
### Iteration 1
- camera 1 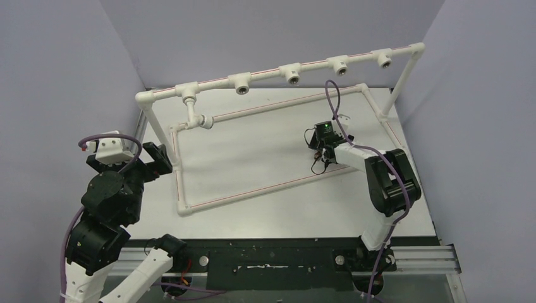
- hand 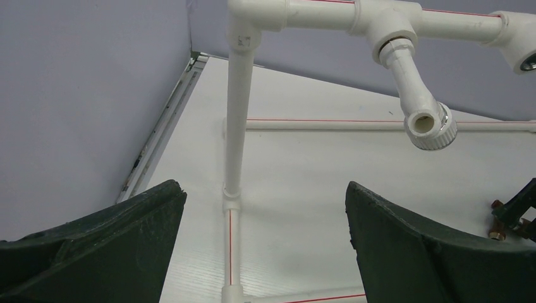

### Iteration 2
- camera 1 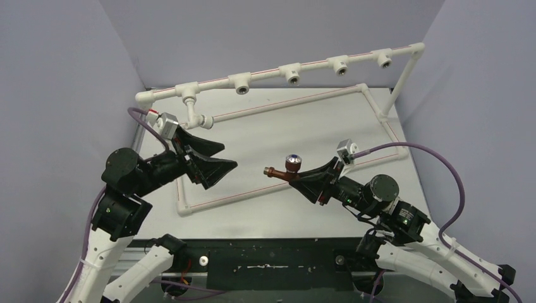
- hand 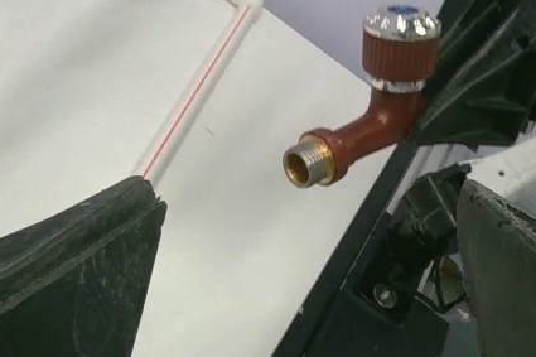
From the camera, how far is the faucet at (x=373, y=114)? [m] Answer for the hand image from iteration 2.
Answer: Roughly 0.273 m.
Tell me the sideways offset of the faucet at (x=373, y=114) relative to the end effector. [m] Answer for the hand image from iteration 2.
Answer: Right: 0.029 m.
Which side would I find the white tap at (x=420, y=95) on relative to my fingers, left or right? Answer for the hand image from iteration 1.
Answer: Right.
